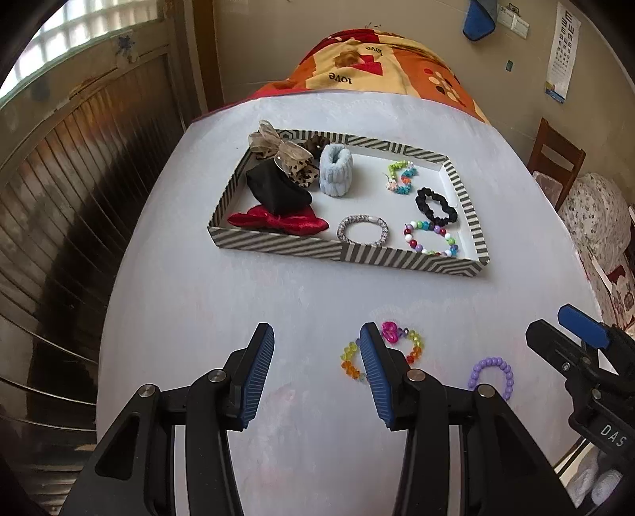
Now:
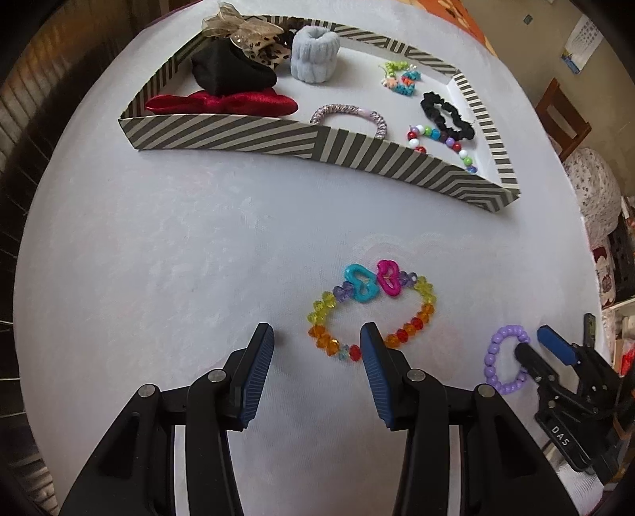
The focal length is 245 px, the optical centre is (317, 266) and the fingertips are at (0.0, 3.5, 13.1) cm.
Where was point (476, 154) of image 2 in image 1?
[459, 232]
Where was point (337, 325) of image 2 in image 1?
[359, 361]
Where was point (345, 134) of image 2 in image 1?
[358, 246]
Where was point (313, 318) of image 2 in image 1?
[344, 357]
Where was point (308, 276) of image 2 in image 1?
[341, 334]
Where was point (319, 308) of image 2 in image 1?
[347, 351]
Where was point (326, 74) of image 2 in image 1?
[345, 189]
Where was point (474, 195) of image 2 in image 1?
[452, 269]
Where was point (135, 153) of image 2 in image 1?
[217, 249]
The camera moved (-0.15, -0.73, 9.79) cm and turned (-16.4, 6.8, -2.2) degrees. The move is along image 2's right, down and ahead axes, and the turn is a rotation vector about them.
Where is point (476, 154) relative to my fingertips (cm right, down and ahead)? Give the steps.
In image 1: (459, 232)
Lens distortion: too large to triangulate
Depth by eye ≈ 20.4 cm
Right of the camera ≈ 17.2 cm
Down from the camera ≈ -12.1 cm
From the fingertips = (right, down, depth) - fingertips = (17.2, -12.1, 20.4) - (0.0, 3.5, 13.1) = (17.2, -15.6, 7.3) cm
Between the fingers? no
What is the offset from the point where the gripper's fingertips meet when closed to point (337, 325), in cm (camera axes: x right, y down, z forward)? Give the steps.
In image 1: (359, 361)
Lens distortion: too large to triangulate
Depth by eye ≈ 13.6 cm
Right of the camera = (x - centre x) · depth / focal length = (337 - 317) · 13.6 / 245 = 1.1 cm
Down from the camera = (y - centre y) · depth / focal length = (325 - 266) · 13.6 / 245 = 3.3 cm
From the fingertips = (right, down, depth) - fingertips = (1.1, 3.3, 13.6) - (0.0, 3.5, 13.1) = (1.1, -0.2, 0.5) cm
Between the fingers? maybe
